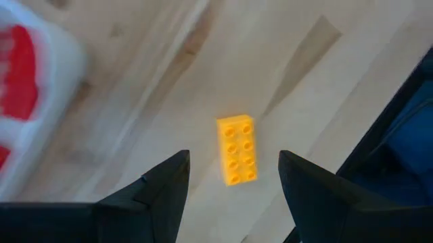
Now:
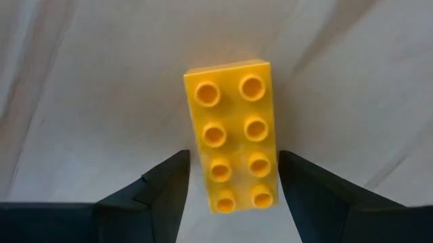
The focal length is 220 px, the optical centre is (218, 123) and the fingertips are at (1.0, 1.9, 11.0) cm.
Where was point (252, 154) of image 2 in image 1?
[245, 156]
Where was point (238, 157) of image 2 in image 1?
[240, 158]
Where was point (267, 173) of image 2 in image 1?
[252, 163]
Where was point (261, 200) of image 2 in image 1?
[250, 176]
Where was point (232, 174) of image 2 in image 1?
[238, 165]
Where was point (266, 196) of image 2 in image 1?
[252, 174]
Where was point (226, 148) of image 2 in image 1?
[235, 154]
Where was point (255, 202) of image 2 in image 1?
[248, 177]
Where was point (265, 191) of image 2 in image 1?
[252, 172]
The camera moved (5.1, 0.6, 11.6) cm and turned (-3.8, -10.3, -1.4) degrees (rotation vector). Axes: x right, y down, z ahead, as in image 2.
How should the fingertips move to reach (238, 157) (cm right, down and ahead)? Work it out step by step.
In image 1: (240, 158)
Lens distortion: small
Corrected for the turn = (240, 158) rotated by (3.8, 10.3, 1.4) degrees = (280, 145)
Disparity in x = 280 - 238 = 42 px
Pixels from centre = 280 - 218 = 62 px
Depth = (focal length * move right - pixels from centre * move ahead) / disparity = (220 * 5.1 - 62 * 11.6) / 42 = (1122 - 719.2) / 42 = 402.8 / 42 = 9.6 cm
Right of the camera = (x - centre x) * depth / focal length = (238 - 218) * 9.6 / 220 = 0.9 cm
Down from the camera = (y - centre y) * depth / focal length = (157 - 123) * 9.6 / 220 = 1.5 cm
From the fingertips = (right, down, depth) - fingertips = (0.9, 1.5, 9.6) - (1.0, 1.9, 11.0) = (-0.1, -0.4, -1.4) cm
Between the fingers? yes
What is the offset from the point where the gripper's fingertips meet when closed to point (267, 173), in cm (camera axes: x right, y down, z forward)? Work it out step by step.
In image 1: (252, 163)
Lens distortion: small
Corrected for the turn = (252, 163) rotated by (3.8, 10.3, 1.4) degrees = (293, 151)
Disparity in x = 293 - 267 = 26 px
Pixels from centre = 293 - 218 = 75 px
Depth = (focal length * move right - pixels from centre * move ahead) / disparity = (220 * 5.1 - 75 * 11.6) / 26 = (1122 - 870) / 26 = 252 / 26 = 9.7 cm
Right of the camera = (x - centre x) * depth / focal length = (267 - 218) * 9.7 / 220 = 2.2 cm
Down from the camera = (y - centre y) * depth / focal length = (173 - 123) * 9.7 / 220 = 2.2 cm
From the fingertips = (right, down, depth) - fingertips = (2.2, 2.2, 9.7) - (1.0, 1.9, 11.0) = (1.2, 0.3, -1.3) cm
Between the fingers? yes
